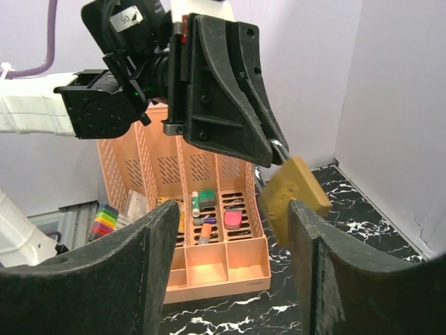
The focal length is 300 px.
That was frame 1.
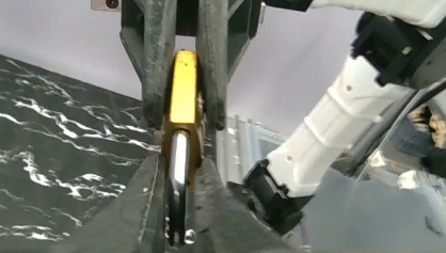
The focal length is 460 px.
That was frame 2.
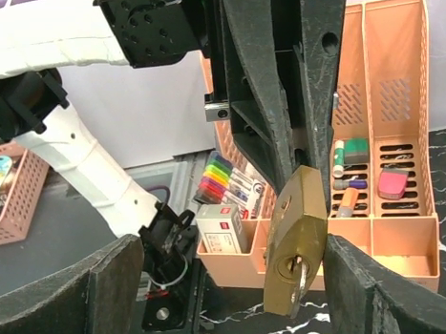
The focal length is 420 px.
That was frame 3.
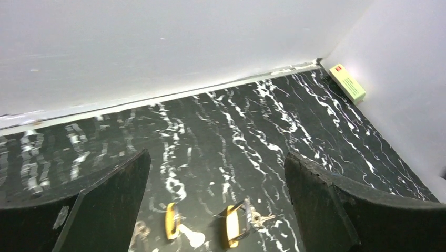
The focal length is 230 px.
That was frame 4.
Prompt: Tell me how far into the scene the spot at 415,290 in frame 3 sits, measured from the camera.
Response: 8.6 centimeters

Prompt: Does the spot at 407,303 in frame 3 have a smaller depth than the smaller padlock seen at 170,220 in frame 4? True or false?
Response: true

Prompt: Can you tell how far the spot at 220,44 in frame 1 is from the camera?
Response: 22.8 centimeters

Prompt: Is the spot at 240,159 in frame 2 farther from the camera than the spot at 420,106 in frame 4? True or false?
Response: true

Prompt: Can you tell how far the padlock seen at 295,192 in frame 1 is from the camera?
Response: 19.1 centimeters

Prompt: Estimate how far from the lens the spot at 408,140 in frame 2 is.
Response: 274.7 centimeters

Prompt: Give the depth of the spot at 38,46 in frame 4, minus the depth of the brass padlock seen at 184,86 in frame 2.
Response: 16.5 centimeters

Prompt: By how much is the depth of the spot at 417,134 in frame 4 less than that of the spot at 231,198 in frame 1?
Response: 28.9 centimeters

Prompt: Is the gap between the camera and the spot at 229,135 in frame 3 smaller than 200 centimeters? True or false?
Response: true

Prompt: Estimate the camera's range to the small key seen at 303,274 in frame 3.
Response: 14.2 centimeters

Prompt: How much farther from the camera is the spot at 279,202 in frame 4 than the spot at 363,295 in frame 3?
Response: 32.4 centimeters

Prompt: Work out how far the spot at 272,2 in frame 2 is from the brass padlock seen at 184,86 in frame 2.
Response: 18.6 centimeters

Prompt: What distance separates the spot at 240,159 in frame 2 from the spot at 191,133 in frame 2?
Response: 72.2 centimeters

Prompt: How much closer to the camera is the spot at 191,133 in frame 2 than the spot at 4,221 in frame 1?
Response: 32.1 centimeters

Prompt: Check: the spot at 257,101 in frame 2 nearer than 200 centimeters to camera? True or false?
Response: true

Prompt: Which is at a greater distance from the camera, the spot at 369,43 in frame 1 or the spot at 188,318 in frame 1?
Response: the spot at 369,43 in frame 1

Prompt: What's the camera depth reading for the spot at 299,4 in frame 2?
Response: 32.0 centimeters

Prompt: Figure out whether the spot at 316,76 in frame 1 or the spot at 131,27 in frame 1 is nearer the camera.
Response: the spot at 131,27 in frame 1

